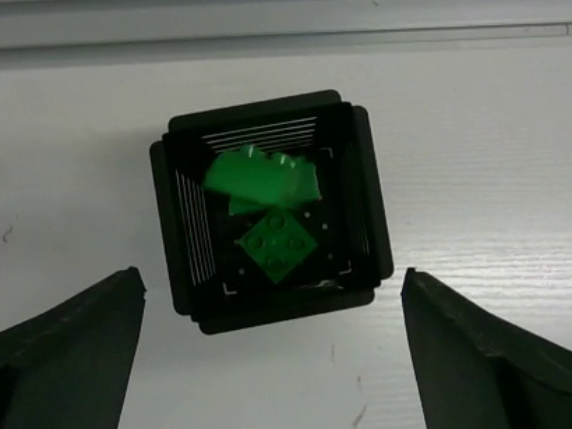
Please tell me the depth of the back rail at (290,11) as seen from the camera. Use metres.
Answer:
I'd say 0.341 meters.
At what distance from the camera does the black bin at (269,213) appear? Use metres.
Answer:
It's about 0.296 meters away.
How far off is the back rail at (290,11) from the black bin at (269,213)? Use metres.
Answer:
They're about 0.135 meters apart.
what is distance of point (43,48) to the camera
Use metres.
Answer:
It's 0.342 meters away.
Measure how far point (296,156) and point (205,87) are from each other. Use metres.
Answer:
That's roughly 0.080 meters.
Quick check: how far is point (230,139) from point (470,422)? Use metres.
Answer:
About 0.178 meters apart.
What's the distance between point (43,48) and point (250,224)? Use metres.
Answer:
Approximately 0.175 meters.
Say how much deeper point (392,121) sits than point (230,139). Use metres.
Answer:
My estimate is 0.075 meters.
